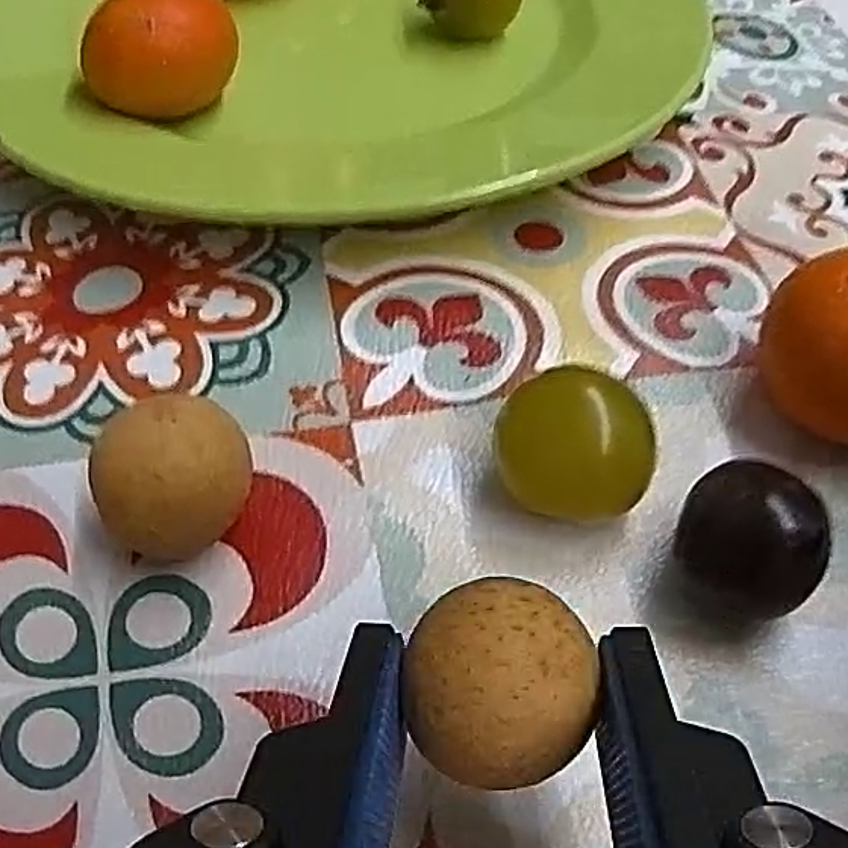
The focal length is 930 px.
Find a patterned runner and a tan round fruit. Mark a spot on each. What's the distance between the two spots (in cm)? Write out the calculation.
Patterned runner: at (209, 329), depth ≈ 18.8 cm
Tan round fruit: at (500, 700), depth ≈ 10.6 cm
Offset across the image ≈ 8.0 cm
Depth offset = 18.8 − 10.6 = 8.2 cm
Distance = √(offset across the image² + depth offset²) = √(8.0² + 8.2²) = 11.5 cm
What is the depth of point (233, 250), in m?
0.206
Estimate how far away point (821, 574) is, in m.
0.150
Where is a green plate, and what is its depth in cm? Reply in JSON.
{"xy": [588, 102], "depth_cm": 22.3}
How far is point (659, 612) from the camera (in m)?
0.159
